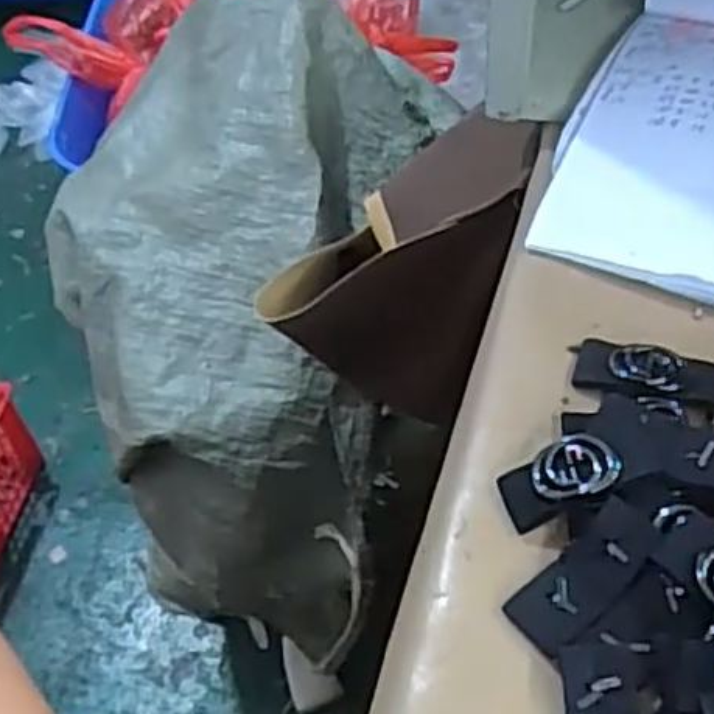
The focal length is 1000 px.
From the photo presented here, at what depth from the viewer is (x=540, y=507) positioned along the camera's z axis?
0.383 m

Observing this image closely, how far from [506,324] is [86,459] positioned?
0.981m

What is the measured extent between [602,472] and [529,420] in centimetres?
5.7

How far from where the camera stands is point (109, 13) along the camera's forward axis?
1.790 metres

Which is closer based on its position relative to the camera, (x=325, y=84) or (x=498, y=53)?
(x=498, y=53)

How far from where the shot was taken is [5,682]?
12.21 inches

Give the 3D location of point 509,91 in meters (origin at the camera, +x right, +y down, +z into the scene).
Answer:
(0.085, -0.148, 0.546)

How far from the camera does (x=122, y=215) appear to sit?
0.979m

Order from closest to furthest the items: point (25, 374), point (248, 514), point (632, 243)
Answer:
1. point (632, 243)
2. point (248, 514)
3. point (25, 374)

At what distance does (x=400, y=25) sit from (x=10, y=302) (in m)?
0.747

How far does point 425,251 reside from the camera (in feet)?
2.051

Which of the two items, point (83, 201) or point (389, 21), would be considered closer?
point (83, 201)

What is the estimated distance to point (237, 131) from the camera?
0.956 meters

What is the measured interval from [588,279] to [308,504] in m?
0.470

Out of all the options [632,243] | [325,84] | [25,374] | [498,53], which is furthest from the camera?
[25,374]

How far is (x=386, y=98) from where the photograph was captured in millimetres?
1008

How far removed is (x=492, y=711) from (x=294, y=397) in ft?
1.743

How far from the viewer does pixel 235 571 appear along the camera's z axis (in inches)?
36.19

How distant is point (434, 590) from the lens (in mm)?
378

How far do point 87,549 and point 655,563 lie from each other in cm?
100.1

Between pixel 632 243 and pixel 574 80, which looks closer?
pixel 632 243

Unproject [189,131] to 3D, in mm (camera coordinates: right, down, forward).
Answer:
(-172, -231, 1018)

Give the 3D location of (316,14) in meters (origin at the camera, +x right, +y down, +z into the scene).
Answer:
(-0.040, -0.339, 0.978)
